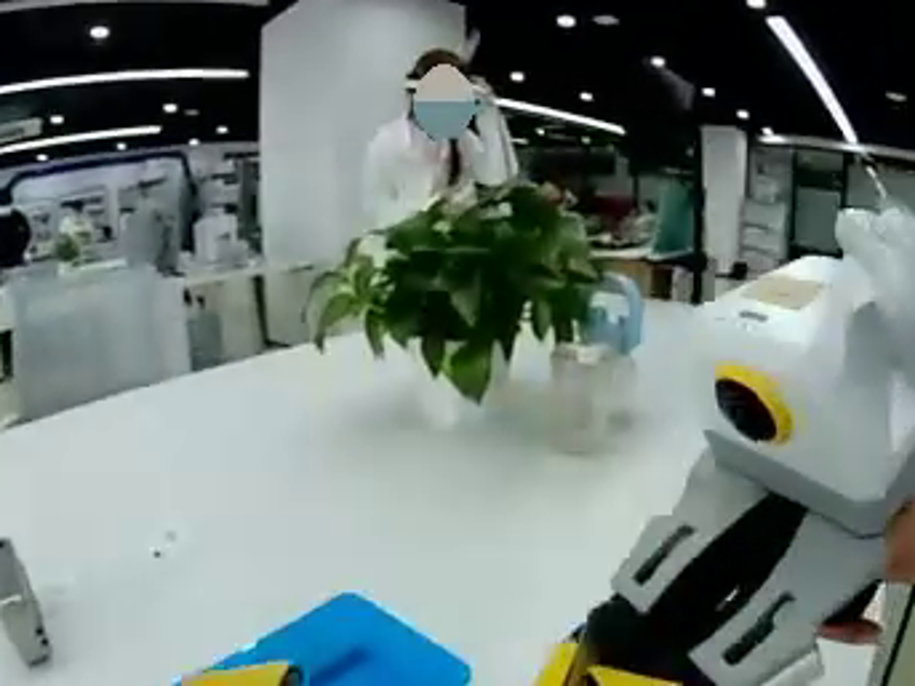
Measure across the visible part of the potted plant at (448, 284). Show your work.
Actual span ≈ 24.2 cm
Opposite edges: (415, 215), (493, 376)
Apparent span = √((493 - 415)² + (376 - 215)²) = 179 px
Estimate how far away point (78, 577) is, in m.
0.454
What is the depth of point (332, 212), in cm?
318.6
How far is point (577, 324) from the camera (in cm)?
77.2
